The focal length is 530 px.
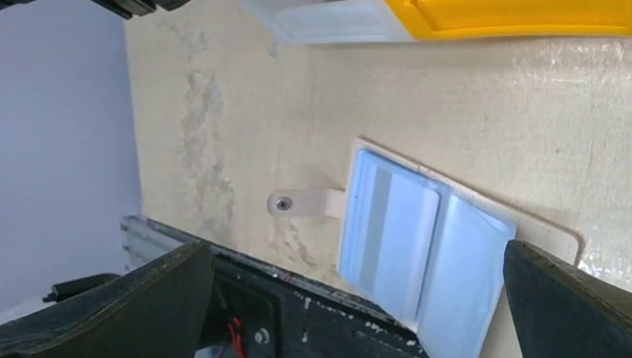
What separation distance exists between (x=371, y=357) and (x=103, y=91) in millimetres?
539

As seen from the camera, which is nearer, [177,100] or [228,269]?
[228,269]

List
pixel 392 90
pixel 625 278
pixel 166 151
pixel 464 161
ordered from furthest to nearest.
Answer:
1. pixel 166 151
2. pixel 392 90
3. pixel 464 161
4. pixel 625 278

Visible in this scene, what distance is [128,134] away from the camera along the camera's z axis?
0.75 meters

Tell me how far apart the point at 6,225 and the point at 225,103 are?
0.37 m

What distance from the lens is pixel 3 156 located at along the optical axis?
66.2 cm

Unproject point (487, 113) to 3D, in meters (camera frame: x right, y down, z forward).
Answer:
(0.089, -0.034, 0.263)

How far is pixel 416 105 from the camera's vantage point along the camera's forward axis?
0.30m

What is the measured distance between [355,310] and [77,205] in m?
0.48

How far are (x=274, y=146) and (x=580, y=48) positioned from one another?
10.19 inches

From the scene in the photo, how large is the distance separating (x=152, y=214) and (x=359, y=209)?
408 mm

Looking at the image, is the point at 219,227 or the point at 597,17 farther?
the point at 219,227

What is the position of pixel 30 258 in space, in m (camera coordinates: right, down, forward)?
(-0.359, 0.100, 0.695)

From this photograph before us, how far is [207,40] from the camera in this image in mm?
497

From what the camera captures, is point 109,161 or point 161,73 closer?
point 161,73

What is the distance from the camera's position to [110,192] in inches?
29.36

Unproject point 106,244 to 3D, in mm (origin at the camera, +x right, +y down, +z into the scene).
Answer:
(-287, 91, 752)

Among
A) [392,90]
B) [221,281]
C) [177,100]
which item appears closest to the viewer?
[392,90]

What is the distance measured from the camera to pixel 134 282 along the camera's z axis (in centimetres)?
10.8

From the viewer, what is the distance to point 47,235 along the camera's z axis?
70.5cm

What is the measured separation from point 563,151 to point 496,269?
0.07 m

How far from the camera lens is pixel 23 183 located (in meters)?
0.68

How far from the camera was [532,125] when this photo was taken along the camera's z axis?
0.24 meters
